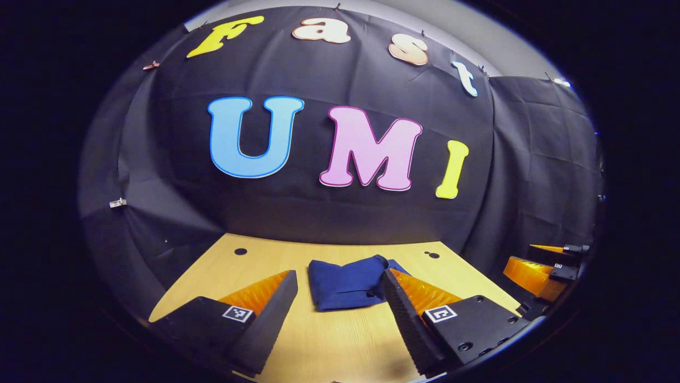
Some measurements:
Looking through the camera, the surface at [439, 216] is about 751 millimeters away.
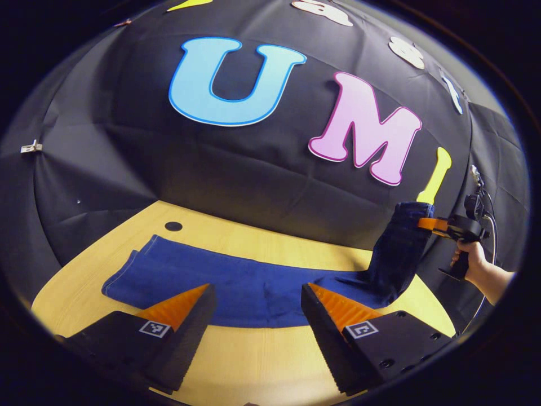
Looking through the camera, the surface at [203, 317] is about 98 millimeters away.
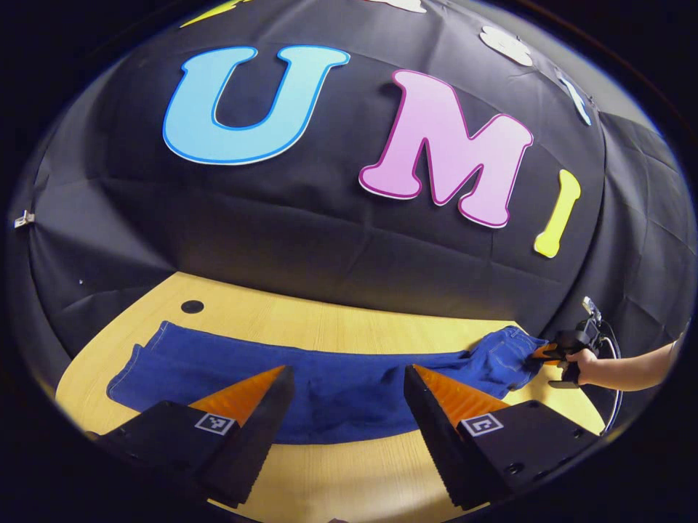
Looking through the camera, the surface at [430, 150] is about 363 millimeters away.
